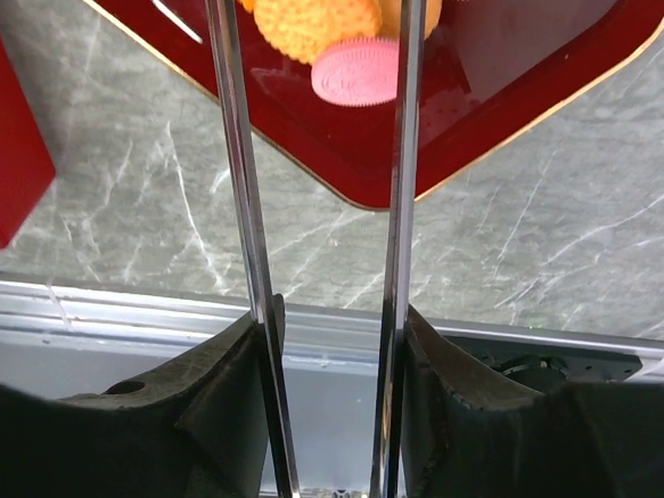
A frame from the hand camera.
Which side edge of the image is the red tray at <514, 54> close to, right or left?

right

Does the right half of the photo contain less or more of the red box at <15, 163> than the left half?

less

